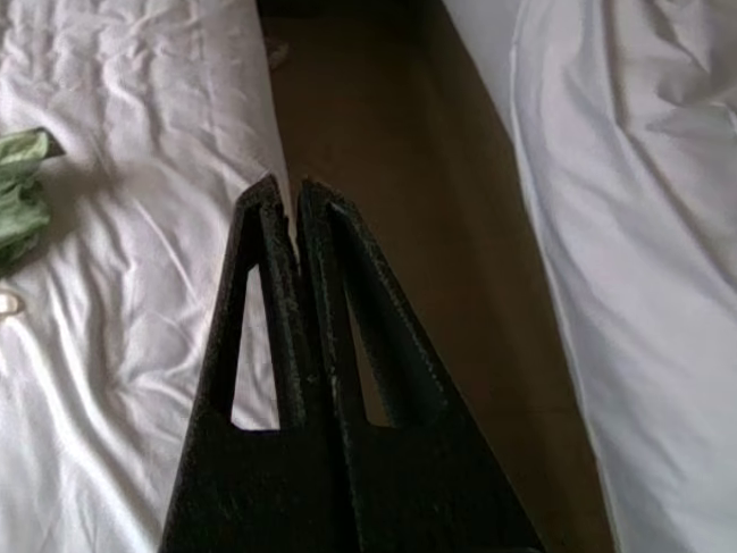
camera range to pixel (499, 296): 5 feet
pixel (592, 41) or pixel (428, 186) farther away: Pixel (428, 186)
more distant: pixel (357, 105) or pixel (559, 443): Pixel (357, 105)
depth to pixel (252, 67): 3 feet
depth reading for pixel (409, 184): 6 feet
